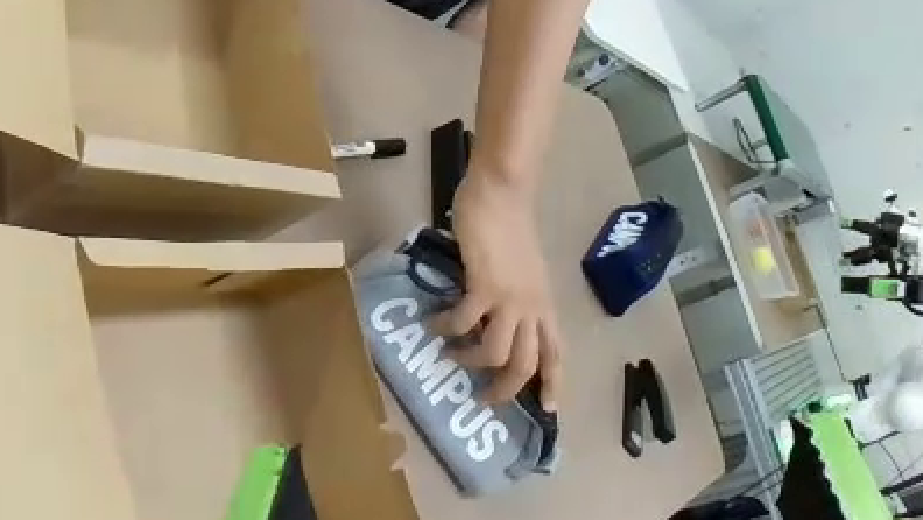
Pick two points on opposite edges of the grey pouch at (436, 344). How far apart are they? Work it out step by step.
Physical size ≈ 21.0 cm
Opposite edges: (384, 252), (514, 479)
Size in pixels = sqrt((514 - 384)^2 + (479 - 252)^2) = 262 px
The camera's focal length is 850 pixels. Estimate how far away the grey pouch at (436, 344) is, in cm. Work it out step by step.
Distance from the camera = focal length * physical size / size in pixels = 850 * 21.0 / 262 = 68.1 cm
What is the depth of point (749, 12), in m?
3.831
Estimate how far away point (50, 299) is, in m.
0.315
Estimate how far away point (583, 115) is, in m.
1.190
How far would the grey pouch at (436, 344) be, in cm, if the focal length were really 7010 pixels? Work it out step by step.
Distance from the camera = focal length * physical size / size in pixels = 7010 * 21.0 / 262 = 561.9 cm
